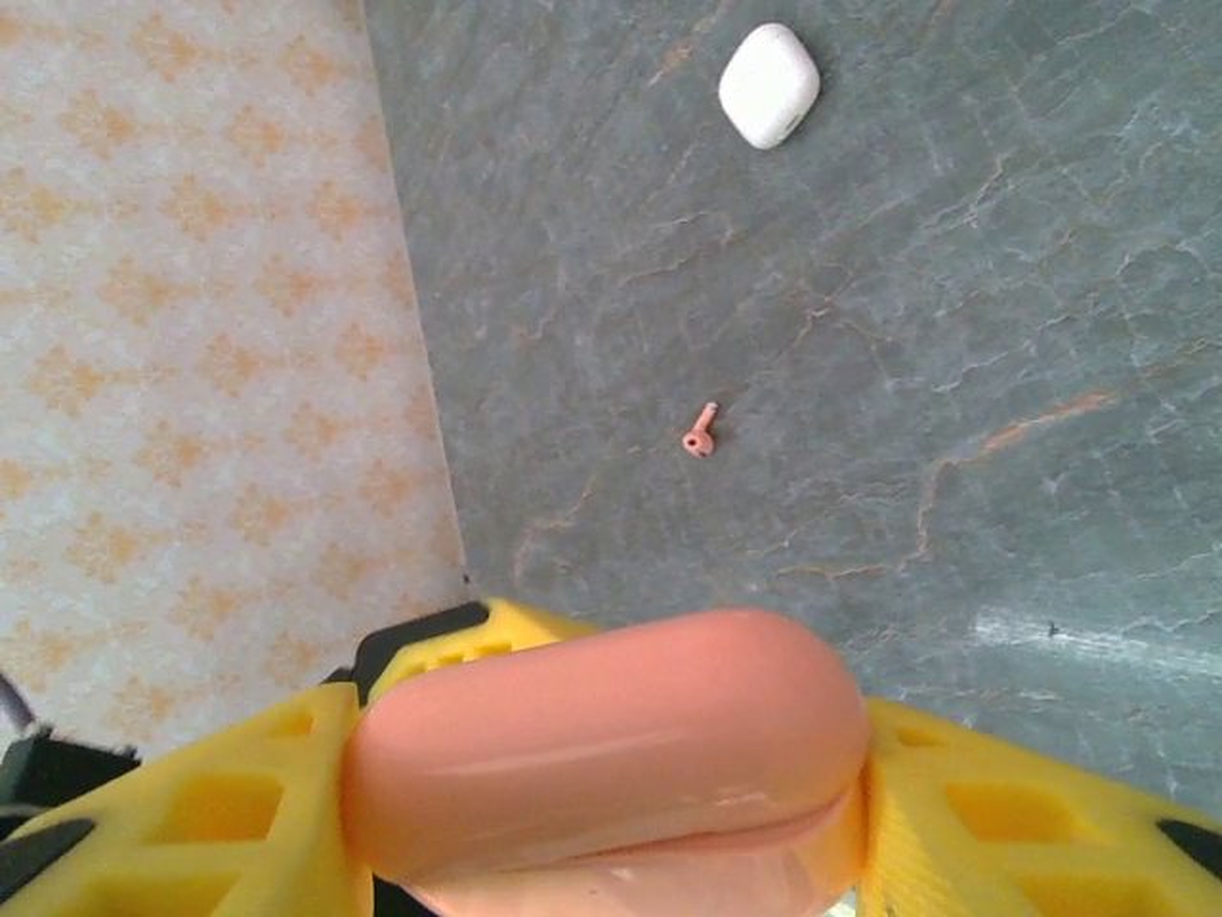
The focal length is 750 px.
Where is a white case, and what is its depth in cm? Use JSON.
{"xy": [770, 85], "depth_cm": 33.2}
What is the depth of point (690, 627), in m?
0.08
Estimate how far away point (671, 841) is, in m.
0.07
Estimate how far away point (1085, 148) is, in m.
0.26
